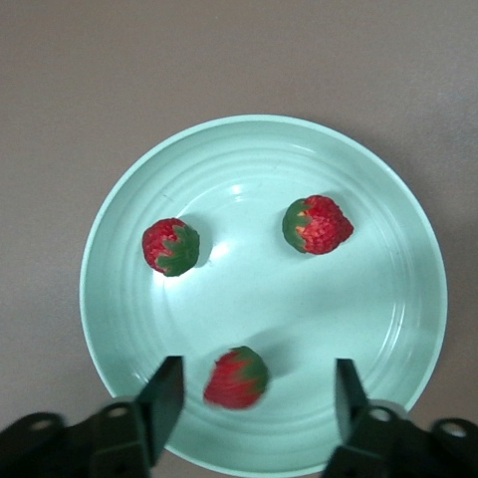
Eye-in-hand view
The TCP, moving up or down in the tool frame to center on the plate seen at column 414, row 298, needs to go 28 millimetres up.
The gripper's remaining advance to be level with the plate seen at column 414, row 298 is 48 millimetres.
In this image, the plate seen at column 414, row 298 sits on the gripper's right.
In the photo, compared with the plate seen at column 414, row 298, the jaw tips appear lower.
